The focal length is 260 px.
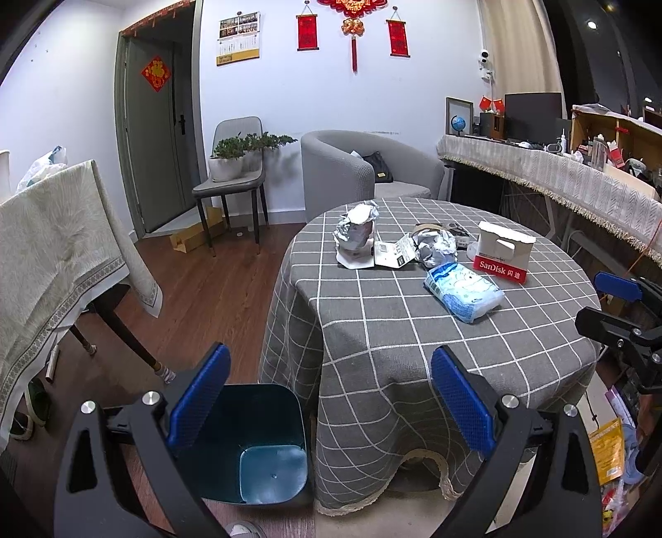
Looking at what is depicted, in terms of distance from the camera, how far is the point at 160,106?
166.7 cm

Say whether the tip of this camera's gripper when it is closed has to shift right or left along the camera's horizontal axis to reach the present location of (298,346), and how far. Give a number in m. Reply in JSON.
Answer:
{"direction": "left", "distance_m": 0.040}

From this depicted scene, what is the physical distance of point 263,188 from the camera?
5.680 ft

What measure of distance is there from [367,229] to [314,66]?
167.9 centimetres

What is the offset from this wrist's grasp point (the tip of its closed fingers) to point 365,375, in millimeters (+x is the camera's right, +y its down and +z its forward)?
(30, 46, 58)

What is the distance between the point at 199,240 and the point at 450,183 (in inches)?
69.51

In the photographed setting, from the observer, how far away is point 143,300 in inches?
20.62

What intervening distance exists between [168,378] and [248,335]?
349 millimetres

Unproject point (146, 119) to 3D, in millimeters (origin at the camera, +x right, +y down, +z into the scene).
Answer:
(-1695, -1439, 1568)

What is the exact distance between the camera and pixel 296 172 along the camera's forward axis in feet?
5.529

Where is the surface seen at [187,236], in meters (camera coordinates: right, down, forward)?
(-0.974, -0.263, 1.552)

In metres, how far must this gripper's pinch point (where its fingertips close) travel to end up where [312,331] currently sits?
0.182

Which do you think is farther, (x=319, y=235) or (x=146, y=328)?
(x=146, y=328)

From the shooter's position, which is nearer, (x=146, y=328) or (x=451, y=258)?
(x=451, y=258)

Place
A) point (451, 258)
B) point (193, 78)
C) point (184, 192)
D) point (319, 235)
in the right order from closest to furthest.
1. point (451, 258)
2. point (319, 235)
3. point (193, 78)
4. point (184, 192)

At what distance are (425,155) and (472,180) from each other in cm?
44.9

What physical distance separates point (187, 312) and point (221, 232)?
87.0cm

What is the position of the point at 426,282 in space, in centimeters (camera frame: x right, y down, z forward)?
(10.0, 0.8, 24.6)

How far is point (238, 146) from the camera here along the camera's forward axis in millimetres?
1198

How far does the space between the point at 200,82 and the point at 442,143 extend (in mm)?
1817

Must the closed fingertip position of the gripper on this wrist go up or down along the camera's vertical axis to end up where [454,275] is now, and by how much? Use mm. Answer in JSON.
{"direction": "up", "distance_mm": 34}

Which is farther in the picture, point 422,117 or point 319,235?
point 422,117

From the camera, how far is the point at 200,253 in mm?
1497

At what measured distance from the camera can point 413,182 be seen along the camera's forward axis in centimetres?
138.1

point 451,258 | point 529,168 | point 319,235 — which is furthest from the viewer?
point 529,168

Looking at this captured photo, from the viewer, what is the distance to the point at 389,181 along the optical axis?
1424 millimetres

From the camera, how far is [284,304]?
362 mm
